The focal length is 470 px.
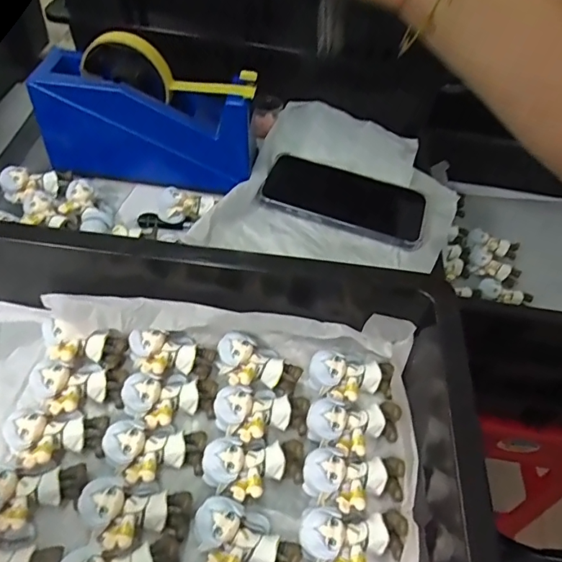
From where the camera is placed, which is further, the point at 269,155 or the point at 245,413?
the point at 269,155

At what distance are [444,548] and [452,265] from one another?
38.3 cm

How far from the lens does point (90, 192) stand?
1.405 feet

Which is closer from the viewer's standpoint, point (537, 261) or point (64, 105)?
point (64, 105)

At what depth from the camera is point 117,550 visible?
256 mm

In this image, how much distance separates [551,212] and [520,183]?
6.5 cm

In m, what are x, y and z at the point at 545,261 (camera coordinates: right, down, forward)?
(0.399, -0.030, 0.720)

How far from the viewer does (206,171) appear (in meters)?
0.46

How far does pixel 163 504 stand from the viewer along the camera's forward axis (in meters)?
0.28

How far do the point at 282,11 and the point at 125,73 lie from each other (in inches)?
6.19

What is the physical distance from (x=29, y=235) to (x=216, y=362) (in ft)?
0.52

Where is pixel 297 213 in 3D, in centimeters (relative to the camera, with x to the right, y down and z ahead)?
(1.6, -6.6, 46.0)

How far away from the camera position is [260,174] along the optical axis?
18.53 inches

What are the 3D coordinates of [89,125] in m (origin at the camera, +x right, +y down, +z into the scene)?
(-0.177, -0.144, 0.433)

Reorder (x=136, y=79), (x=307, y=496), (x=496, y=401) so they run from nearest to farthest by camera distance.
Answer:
1. (x=307, y=496)
2. (x=136, y=79)
3. (x=496, y=401)

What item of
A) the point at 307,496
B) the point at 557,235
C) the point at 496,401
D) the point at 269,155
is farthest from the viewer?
the point at 557,235

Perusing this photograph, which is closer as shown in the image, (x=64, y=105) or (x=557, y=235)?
(x=64, y=105)

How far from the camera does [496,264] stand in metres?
0.60

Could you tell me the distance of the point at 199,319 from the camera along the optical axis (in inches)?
12.76

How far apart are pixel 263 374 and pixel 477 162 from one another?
1.585 feet

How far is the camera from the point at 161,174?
46.9 centimetres

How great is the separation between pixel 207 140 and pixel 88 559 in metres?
0.34

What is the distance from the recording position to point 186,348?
337mm
